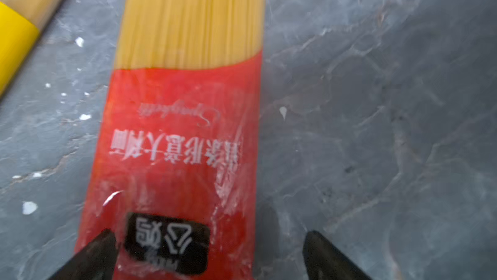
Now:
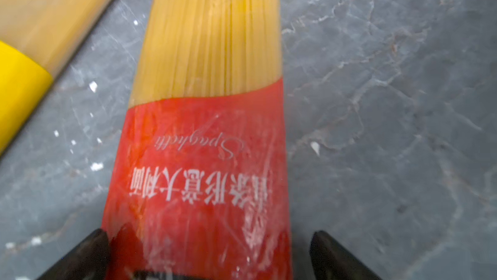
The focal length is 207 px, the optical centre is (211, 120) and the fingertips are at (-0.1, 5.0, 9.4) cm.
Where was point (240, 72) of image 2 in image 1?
[220, 45]
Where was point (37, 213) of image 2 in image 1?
[36, 153]
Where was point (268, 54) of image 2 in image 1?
[249, 28]
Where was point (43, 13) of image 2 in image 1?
out of view
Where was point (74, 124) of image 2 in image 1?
[64, 78]
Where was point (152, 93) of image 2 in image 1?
[136, 60]
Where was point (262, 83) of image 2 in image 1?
[240, 57]
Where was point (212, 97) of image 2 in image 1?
[193, 69]
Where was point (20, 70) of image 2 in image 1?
[5, 22]
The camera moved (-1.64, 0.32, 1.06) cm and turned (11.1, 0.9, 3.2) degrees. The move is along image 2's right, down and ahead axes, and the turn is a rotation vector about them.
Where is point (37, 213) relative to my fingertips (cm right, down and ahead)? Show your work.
In image 1: (36, 153)
Lens distortion: small
Without the rotation = (36, 153) rotated by (-11.1, -0.9, -3.2) degrees = (23, 208)
Shift in x = 23 - 37 = -14 px
Pixels from centre = 23 - 211 = -188 px
Depth = (focal length * move right - pixels from centre * move ahead) / shift = (207 * (-1.64) - (-188) * 1.06) / (-14) = (-339.48 - (-199.28)) / (-14) = -140.2 / (-14) = 10.0 cm
Right of the camera ~ -8.4 cm
Down from the camera ~ 4.2 cm
From the fingertips = (right, down, depth) - fingertips = (-8.4, 4.2, 10.0) - (-0.1, 5.0, 9.4) = (-8.3, -0.8, 0.6) cm
If I closed now, would that point be between the fingertips? no
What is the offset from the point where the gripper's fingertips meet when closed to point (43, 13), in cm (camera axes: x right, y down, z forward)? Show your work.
In image 1: out of view, so can't triangulate
Depth ~ 12.3 cm
Right of the camera ~ -10.0 cm
Down from the camera ~ -6.0 cm
From the fingertips = (right, down, depth) - fingertips = (-10.0, -6.0, 12.3) - (-0.1, 5.0, 9.4) = (-9.9, -11.0, 2.9) cm
If I closed now, would that point be between the fingertips? no
